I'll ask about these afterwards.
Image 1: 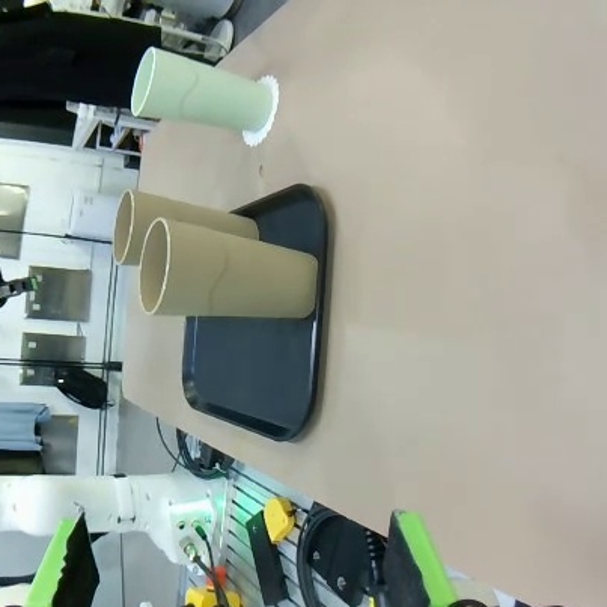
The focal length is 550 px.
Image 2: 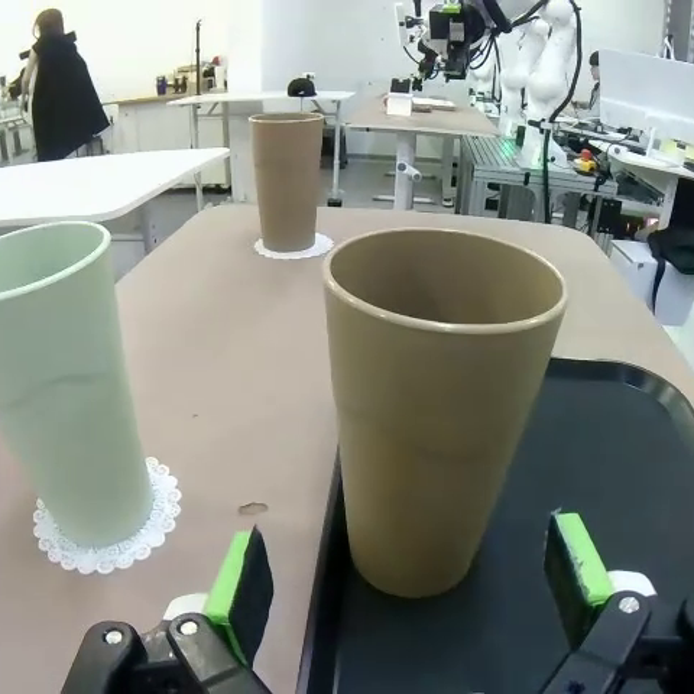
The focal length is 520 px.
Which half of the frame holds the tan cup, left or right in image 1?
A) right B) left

B

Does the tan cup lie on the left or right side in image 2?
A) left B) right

B

